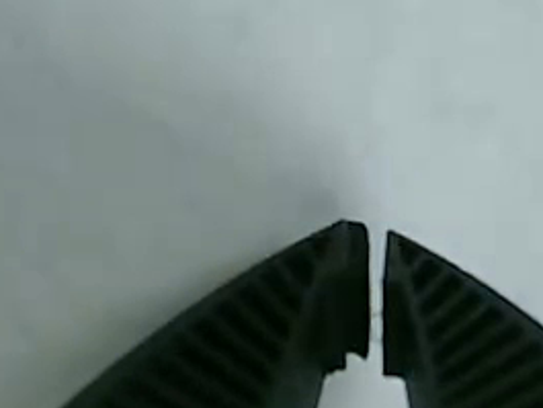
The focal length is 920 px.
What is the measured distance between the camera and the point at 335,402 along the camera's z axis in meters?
0.135

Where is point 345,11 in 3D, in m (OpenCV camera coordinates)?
(0.010, -0.027, 0.128)

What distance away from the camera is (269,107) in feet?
0.425

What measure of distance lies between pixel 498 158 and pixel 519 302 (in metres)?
0.021

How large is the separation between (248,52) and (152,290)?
0.035 m

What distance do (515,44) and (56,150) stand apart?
2.57 inches

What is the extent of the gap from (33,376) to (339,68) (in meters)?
0.058

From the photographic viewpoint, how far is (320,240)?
0.125 m

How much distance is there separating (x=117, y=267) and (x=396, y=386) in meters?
0.042

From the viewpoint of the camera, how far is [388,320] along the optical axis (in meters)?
0.119

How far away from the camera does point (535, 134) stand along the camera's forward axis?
0.429 feet

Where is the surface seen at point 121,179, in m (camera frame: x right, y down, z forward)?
(-0.020, -0.004, 0.130)

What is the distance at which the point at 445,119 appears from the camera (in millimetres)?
130

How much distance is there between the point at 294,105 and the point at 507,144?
31 millimetres

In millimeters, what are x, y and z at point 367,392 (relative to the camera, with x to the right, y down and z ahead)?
(14, 27, 135)

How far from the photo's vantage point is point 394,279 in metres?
0.116

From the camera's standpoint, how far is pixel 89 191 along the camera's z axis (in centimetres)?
13.1

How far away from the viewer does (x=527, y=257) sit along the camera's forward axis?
0.436ft
